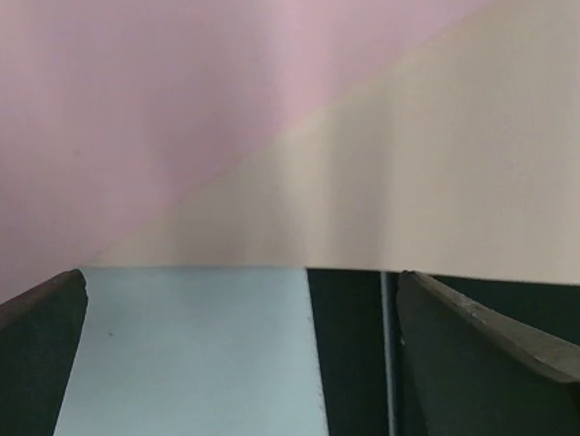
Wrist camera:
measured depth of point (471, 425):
10.4 cm.
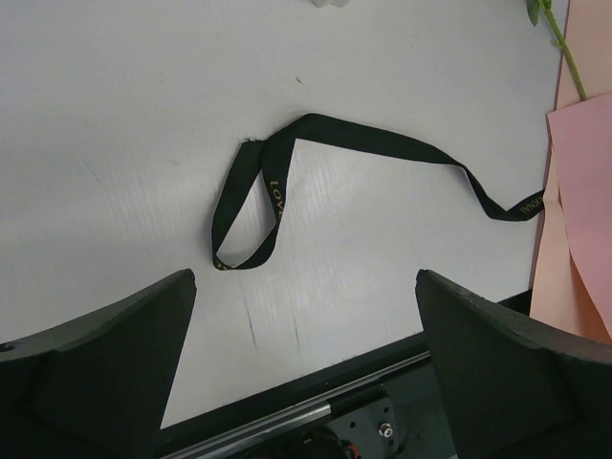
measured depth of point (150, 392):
10.9 cm.
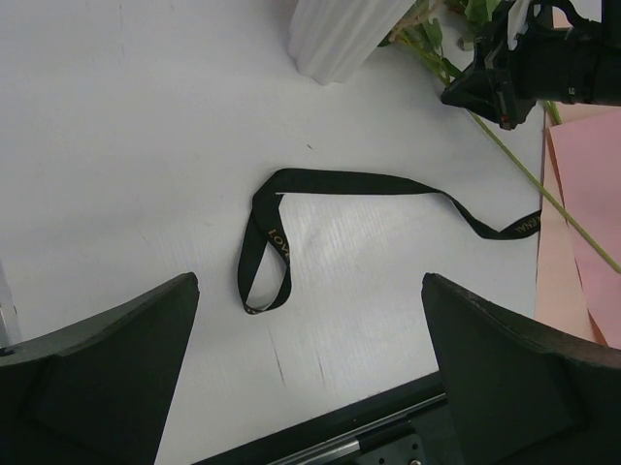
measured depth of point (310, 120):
39.1 cm.
